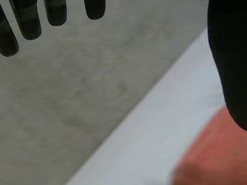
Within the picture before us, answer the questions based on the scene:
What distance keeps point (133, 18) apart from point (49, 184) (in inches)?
22.00

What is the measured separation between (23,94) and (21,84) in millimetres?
26

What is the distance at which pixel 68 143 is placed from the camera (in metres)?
0.646

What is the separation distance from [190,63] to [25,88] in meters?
0.459

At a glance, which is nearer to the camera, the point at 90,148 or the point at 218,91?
the point at 218,91

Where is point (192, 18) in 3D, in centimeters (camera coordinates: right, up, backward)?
(24.3, 26.4, -89.8)

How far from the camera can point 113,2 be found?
76.7 centimetres

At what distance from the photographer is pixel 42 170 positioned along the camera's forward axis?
607 millimetres

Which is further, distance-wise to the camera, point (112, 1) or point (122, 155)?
point (112, 1)

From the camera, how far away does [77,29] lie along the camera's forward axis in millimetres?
703

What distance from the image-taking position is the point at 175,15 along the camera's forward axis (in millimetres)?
865

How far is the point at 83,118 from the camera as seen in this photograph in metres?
0.675

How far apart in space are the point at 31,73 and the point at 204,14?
0.658m

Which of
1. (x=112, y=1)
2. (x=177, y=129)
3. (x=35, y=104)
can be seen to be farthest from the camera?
(x=112, y=1)

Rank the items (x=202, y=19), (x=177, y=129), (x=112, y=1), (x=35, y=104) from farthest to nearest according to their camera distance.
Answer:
1. (x=202, y=19)
2. (x=112, y=1)
3. (x=35, y=104)
4. (x=177, y=129)

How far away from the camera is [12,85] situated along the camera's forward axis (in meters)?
0.604

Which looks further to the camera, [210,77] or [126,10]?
[126,10]

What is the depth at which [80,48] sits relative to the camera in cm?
69.9

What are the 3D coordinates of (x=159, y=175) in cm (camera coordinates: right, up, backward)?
(5.4, -12.5, -36.1)

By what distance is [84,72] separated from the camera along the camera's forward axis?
0.695m

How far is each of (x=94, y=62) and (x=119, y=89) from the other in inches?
4.36

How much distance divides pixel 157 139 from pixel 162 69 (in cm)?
39.4

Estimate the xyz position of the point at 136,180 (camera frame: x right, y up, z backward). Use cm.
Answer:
(2.1, -14.6, -39.4)
